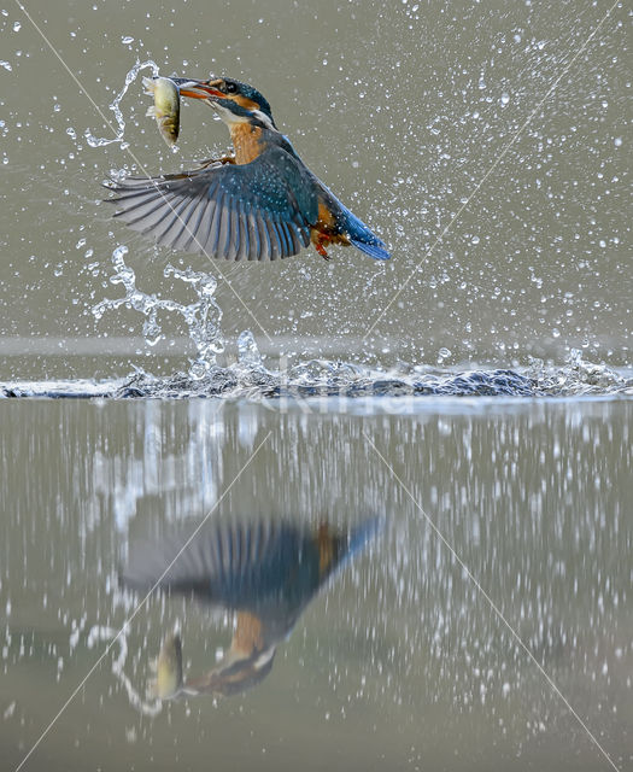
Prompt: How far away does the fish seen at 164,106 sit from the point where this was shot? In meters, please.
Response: 1.027 m

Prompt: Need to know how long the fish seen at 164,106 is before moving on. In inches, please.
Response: 1.6 in

